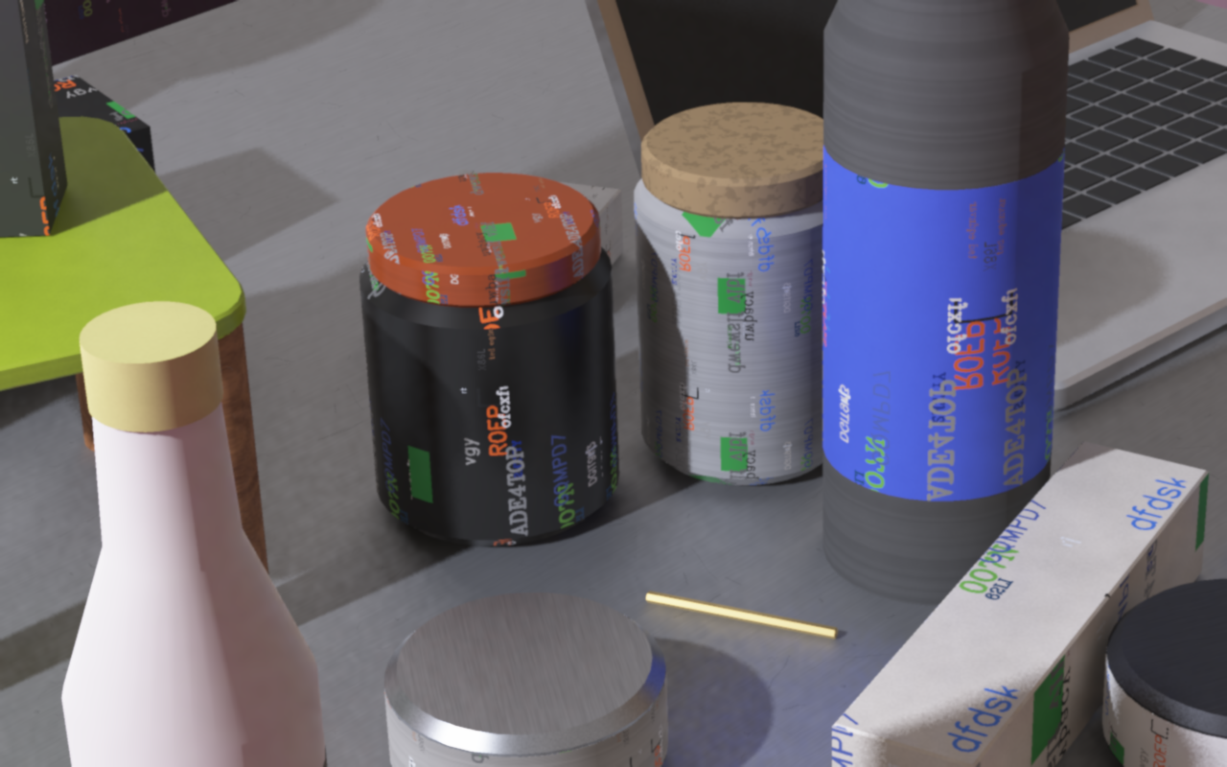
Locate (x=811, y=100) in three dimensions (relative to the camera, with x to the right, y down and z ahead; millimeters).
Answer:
(85, -122, 1254)

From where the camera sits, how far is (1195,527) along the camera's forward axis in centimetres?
95.6

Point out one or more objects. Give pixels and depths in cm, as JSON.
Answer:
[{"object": "jar", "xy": [490, 358], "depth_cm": 96.3}]

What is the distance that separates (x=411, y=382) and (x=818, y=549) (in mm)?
150

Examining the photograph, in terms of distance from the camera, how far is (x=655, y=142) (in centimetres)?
100.7

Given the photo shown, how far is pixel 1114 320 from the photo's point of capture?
3.646ft

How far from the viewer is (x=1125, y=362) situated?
1091mm

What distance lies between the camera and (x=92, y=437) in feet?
3.508

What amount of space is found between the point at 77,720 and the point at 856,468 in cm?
34.8

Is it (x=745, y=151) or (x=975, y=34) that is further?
(x=745, y=151)

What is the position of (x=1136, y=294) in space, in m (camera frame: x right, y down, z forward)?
(0.203, -0.034, 1.130)

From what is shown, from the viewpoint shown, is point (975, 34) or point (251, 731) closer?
point (251, 731)

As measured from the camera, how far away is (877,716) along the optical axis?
2.748 ft

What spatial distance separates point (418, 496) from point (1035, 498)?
0.690 ft

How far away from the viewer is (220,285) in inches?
35.88

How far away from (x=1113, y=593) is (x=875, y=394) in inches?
3.95

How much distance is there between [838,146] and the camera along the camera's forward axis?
908 millimetres

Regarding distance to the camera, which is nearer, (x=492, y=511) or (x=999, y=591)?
(x=999, y=591)
